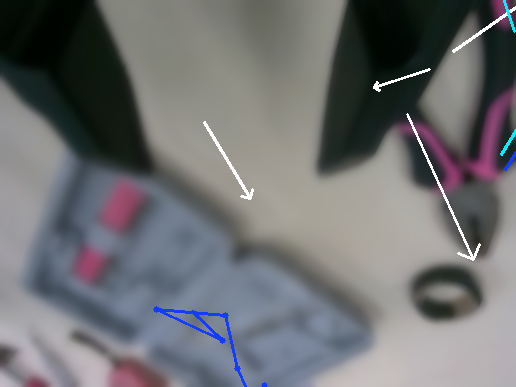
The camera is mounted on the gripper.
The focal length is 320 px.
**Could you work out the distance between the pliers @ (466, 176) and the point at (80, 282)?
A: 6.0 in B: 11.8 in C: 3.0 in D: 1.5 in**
B

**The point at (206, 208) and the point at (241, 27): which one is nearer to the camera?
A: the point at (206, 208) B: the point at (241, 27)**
B

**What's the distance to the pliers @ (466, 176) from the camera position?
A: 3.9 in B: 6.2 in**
B

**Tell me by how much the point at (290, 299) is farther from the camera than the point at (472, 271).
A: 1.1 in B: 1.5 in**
B

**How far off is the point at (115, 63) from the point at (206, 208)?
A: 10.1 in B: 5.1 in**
B

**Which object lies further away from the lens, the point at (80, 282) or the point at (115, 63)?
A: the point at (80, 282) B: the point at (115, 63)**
A

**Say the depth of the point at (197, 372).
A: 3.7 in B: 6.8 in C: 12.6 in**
C

